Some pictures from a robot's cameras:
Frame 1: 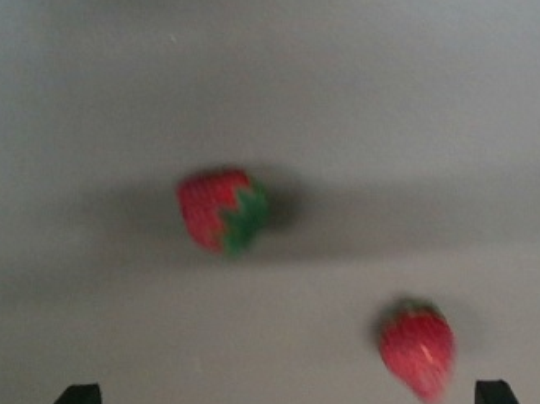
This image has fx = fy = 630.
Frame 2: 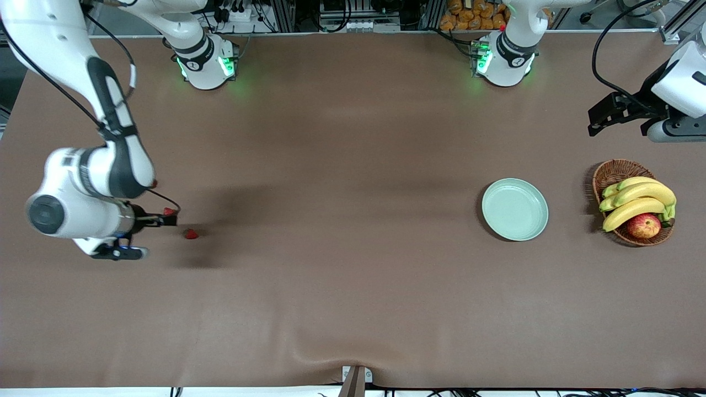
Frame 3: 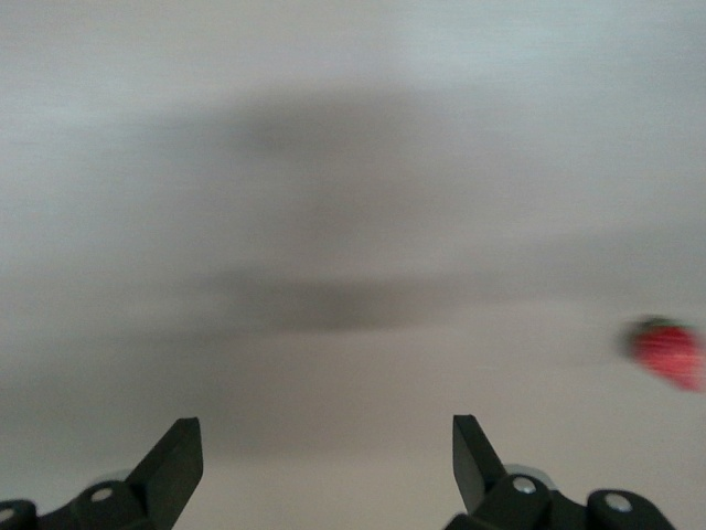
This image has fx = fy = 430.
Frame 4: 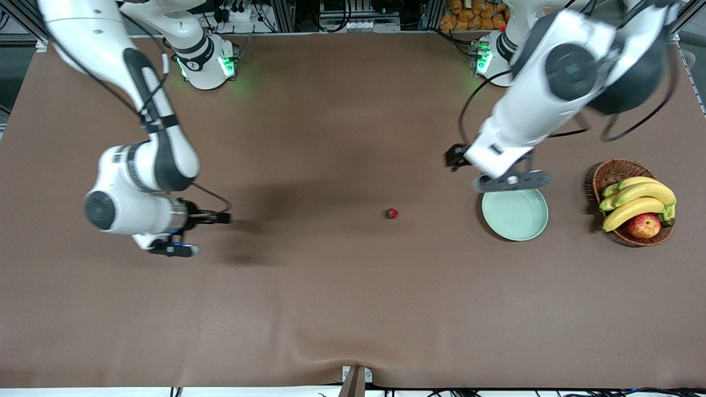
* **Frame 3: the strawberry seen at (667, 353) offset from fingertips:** 0.183m right, 0.004m up, 0.069m forward
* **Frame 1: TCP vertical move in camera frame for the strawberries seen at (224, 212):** up
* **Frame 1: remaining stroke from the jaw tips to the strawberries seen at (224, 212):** 0.077m
